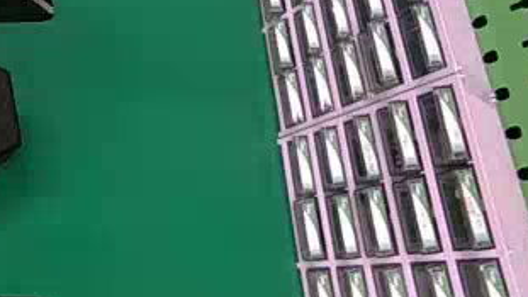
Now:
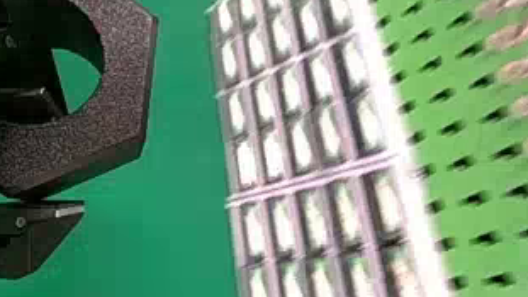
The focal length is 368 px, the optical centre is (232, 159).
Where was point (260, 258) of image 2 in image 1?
[312, 193]
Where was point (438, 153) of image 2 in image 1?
[517, 69]
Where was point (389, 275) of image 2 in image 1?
[454, 200]
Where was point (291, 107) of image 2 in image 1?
[340, 31]
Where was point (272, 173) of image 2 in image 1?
[323, 105]
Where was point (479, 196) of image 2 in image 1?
out of view
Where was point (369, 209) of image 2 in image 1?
[427, 132]
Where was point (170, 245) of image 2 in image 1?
[218, 179]
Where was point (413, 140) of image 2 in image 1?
[485, 59]
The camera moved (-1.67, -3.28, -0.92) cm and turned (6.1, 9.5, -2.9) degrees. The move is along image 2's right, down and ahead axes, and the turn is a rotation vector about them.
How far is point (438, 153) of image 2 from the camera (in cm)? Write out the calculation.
Match in image 1: (517, 69)
Lens distortion: small
With the camera's turn undone = (517, 69) rotated by (-6.1, -9.5, 2.9) degrees = (429, 128)
Disparity in y = 128 − 153 = -25 px
Pixels from centre = 128 − 159 = -31 px
Depth = (focal length × move down − pixels from centre × move ahead) / disparity = (368 × (-3.28) − (-31) × (-0.92)) / (-25) = (-1207.04 − 28.52) / (-25) = -1235.56 / (-25) = 49.4 cm
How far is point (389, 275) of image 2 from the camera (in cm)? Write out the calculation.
Match in image 1: (454, 200)
Lens distortion: small
With the camera's turn undone = (454, 200) rotated by (-6.1, -9.5, 2.9) degrees = (378, 245)
Disparity in y = 245 − 275 = -30 px
Pixels from centre = 245 − 159 = 86 px
Depth = (focal length × move down − pixels from centre × move ahead) / disparity = (368 × (-3.28) − 86 × (-0.92)) / (-30) = (-1207.04 − (-79.12)) / (-30) = -1127.92 / (-30) = 37.6 cm
